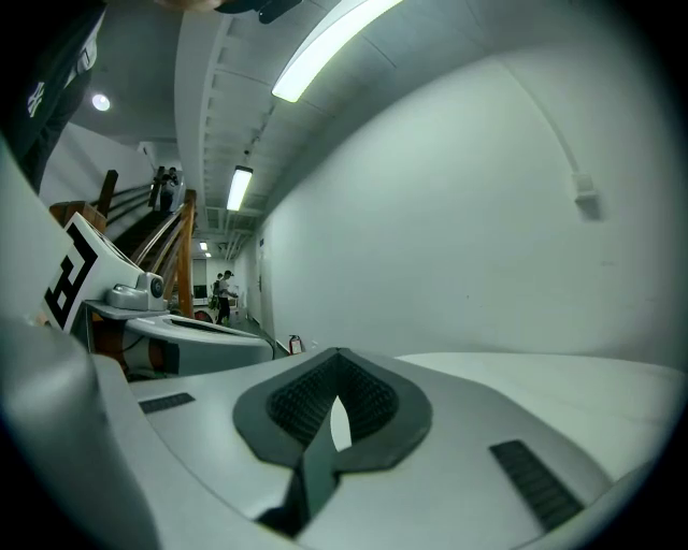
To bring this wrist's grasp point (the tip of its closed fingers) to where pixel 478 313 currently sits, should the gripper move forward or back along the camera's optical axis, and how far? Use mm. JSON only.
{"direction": "forward", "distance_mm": 409}

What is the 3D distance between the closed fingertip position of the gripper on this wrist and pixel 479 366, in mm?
596

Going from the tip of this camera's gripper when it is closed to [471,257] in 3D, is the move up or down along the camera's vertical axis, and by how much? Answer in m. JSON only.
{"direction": "up", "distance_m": 0.113}

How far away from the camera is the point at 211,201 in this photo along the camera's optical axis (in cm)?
231.3

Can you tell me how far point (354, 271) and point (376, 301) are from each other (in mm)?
253

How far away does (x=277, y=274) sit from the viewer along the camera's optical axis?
7.099ft

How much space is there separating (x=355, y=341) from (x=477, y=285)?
2.625ft

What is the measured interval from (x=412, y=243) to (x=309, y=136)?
1.65m

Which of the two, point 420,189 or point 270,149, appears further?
point 270,149

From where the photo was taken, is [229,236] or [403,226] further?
[229,236]

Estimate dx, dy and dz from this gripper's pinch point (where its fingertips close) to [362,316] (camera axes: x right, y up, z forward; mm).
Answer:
(124, -222, 888)

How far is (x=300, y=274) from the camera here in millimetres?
1637

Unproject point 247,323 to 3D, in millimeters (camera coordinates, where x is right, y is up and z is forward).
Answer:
(-2332, -1247, 3515)

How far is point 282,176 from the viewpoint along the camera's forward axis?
2.10m

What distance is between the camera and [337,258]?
1.18 metres

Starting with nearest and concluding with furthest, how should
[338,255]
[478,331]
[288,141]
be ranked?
1. [478,331]
2. [338,255]
3. [288,141]

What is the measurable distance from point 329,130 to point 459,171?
4.304ft

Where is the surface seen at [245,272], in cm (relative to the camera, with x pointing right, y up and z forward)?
(-274.9, 0.5, 414.4)

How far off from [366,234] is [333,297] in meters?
0.53

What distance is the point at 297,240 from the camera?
5.517ft

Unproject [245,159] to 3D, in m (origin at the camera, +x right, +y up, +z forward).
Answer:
(-1.194, 1.373, 1.562)

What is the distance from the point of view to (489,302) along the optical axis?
48.7 cm

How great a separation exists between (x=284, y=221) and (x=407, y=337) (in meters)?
1.91

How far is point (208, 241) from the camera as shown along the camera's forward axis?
3.63 metres

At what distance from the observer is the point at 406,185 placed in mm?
741

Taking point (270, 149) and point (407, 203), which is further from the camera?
point (270, 149)

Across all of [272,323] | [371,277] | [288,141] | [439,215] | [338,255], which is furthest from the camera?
[272,323]
